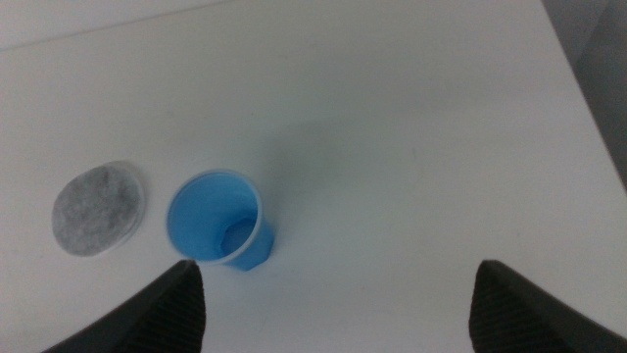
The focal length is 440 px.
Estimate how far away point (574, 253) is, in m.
0.327
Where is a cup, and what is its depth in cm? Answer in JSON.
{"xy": [220, 221], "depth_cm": 36.5}
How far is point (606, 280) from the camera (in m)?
0.315
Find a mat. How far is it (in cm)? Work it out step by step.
Pixel: (98, 211)
Edge pixels: (53, 232), (141, 188)
Span in pixels = √((141 - 53)² + (232 - 188)²) = 98 px
Actual span ≈ 9.1 cm
Distance from the camera = focal length · actual span / span in pixels = 440 · 9.1 / 98 = 40.9 cm
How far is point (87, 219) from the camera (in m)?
0.412
